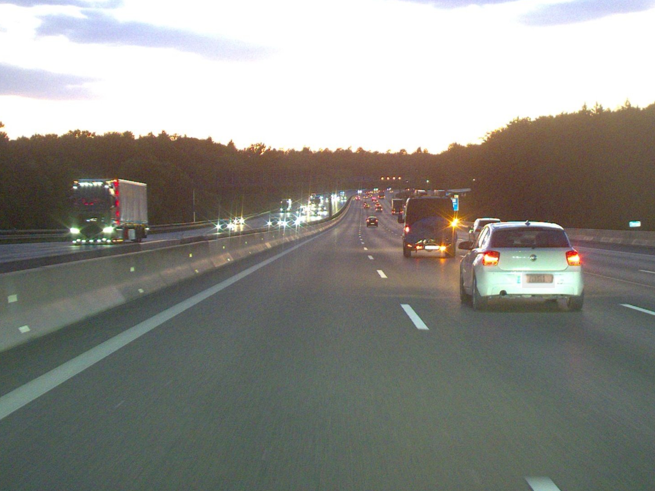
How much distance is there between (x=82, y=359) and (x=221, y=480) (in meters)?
7.48

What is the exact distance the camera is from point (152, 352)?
16936 millimetres

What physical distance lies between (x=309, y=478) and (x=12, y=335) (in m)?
8.73

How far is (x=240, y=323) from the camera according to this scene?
70.5 feet

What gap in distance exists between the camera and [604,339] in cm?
1905

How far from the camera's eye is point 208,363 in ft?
51.9

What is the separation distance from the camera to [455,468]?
30.6 ft

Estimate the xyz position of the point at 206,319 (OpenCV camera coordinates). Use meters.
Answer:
(-1.75, 1.06, 22.43)

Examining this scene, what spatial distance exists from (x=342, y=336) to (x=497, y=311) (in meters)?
4.79

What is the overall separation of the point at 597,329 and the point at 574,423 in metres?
9.45

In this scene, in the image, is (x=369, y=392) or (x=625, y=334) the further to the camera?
(x=625, y=334)

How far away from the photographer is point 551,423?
37.5 ft

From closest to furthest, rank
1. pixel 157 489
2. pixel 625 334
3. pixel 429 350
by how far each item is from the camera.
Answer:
pixel 157 489 < pixel 429 350 < pixel 625 334

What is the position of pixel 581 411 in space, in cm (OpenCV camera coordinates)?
(200, 129, 1218)

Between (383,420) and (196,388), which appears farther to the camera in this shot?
(196,388)

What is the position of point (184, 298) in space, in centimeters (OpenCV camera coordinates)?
(-257, 95, 2795)

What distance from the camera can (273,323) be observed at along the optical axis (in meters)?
21.6

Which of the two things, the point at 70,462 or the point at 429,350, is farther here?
the point at 429,350

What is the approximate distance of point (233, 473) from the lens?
9.17m

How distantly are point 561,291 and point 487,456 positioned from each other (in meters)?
13.4

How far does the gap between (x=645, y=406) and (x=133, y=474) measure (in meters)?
4.99

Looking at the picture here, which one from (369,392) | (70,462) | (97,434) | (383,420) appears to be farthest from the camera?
(369,392)

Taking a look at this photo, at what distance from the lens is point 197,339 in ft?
61.0
